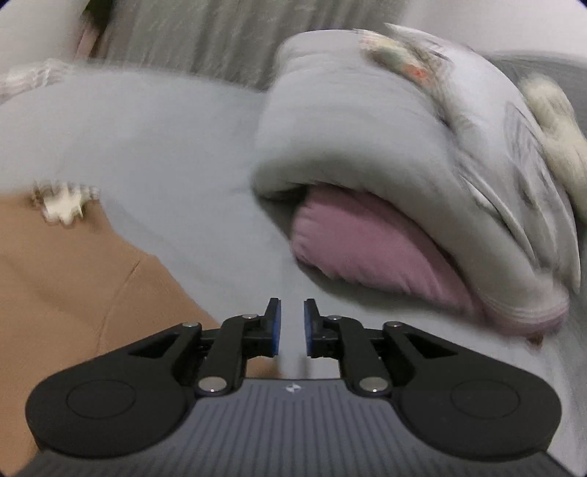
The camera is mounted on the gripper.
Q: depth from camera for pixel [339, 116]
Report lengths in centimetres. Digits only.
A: 23.2
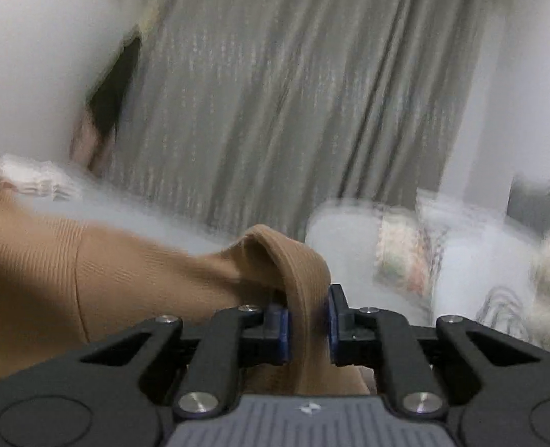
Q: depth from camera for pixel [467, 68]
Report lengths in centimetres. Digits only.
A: 240.4
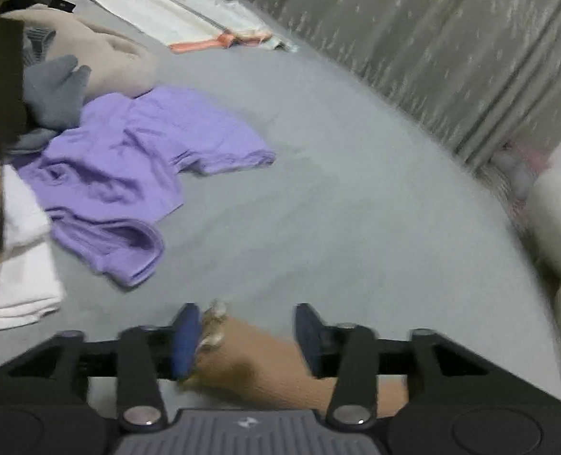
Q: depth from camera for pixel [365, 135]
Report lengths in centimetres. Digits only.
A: 70.8
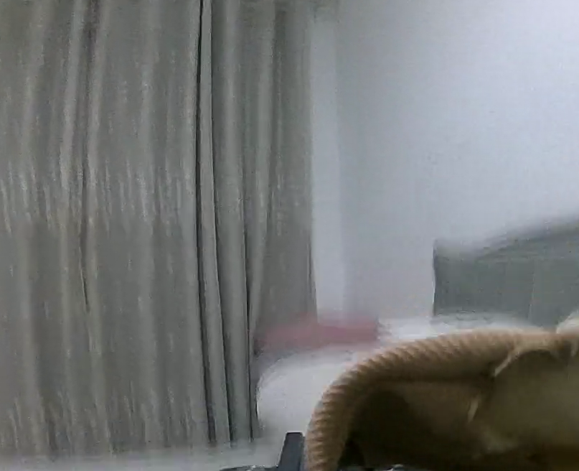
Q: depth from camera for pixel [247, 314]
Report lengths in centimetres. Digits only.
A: 254.1
